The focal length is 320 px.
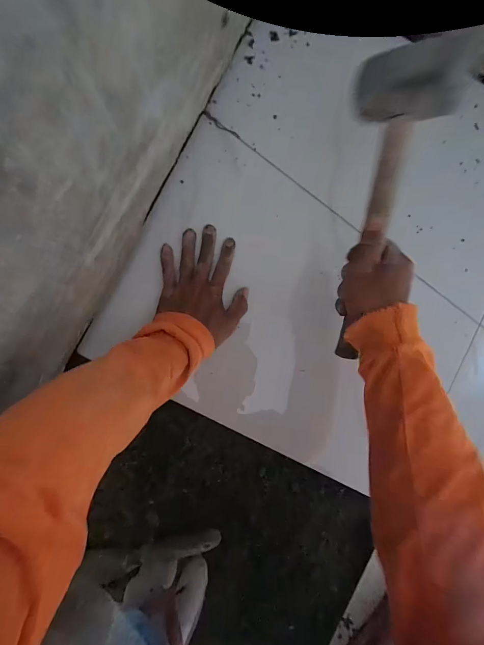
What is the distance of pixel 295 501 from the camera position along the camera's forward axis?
459 mm

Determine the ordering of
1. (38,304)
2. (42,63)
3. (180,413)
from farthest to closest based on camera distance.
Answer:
(180,413), (38,304), (42,63)

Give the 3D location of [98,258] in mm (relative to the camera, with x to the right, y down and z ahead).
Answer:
(-144, -64, 320)

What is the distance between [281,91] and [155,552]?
2.182 feet

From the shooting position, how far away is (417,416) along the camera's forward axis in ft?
0.85

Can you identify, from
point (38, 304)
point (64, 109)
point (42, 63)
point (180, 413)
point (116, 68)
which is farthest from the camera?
point (180, 413)

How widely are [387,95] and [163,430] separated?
455mm

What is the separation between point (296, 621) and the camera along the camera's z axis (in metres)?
0.45

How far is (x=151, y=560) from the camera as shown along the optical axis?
1.454 feet

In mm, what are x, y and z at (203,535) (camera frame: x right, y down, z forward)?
(-55, 302, 452)

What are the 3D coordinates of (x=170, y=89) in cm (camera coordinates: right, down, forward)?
(-6.6, -21.5, 29.5)

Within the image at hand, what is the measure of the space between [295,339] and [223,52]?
0.42 meters

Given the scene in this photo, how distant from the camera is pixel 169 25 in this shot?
250 mm

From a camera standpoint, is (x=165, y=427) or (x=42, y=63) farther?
(x=165, y=427)

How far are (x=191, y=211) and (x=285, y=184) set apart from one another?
5.46 inches

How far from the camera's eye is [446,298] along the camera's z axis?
17.93 inches

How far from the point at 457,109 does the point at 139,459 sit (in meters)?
0.68

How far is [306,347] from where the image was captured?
568 mm

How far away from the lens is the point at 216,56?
355mm

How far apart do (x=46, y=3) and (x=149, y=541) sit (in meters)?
0.54

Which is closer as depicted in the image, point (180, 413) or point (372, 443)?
point (372, 443)

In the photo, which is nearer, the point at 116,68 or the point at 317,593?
the point at 116,68

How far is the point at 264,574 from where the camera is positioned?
460 millimetres
